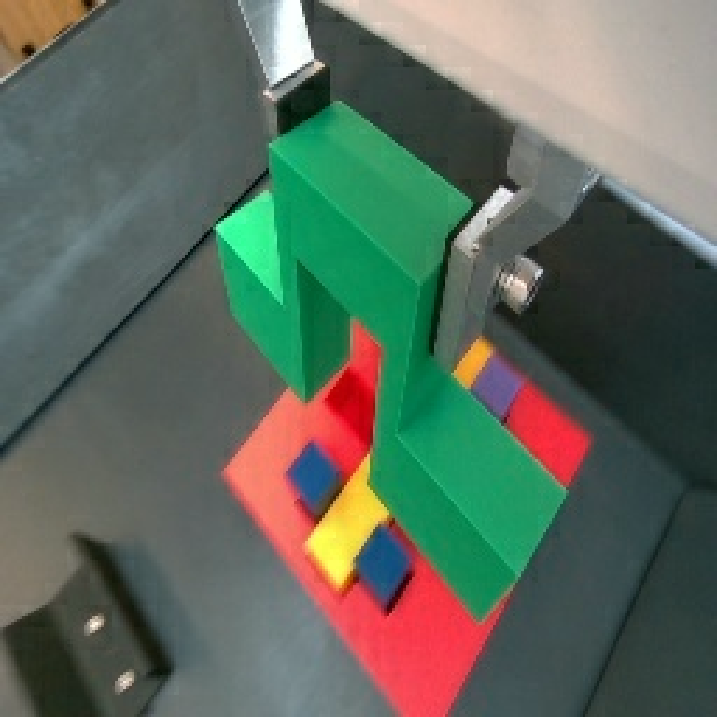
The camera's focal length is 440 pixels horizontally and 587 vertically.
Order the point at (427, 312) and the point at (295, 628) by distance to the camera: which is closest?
The point at (427, 312)
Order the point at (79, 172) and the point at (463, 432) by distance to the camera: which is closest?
The point at (463, 432)
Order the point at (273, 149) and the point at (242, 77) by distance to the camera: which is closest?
The point at (273, 149)
